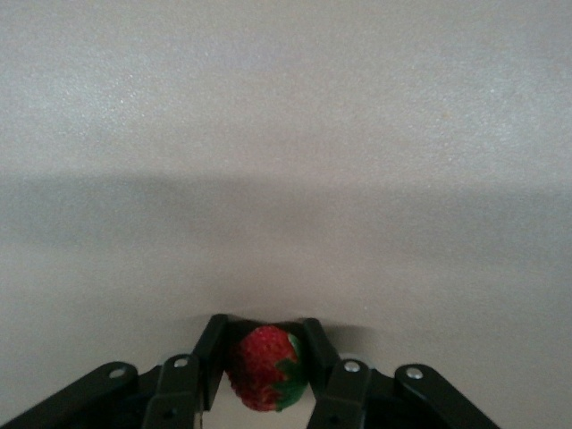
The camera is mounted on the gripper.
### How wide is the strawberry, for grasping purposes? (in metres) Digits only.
0.033

